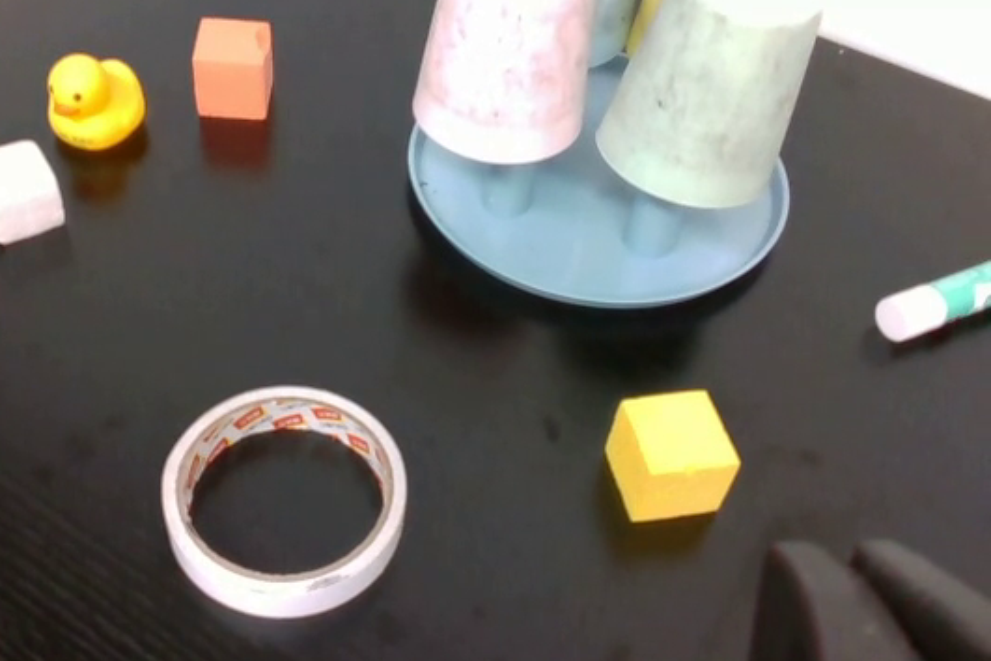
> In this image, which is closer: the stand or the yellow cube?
The yellow cube.
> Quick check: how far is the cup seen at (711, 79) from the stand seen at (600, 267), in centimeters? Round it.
About 12 cm.
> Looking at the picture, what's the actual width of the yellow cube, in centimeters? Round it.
About 5 cm.
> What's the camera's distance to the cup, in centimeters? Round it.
About 44 cm.
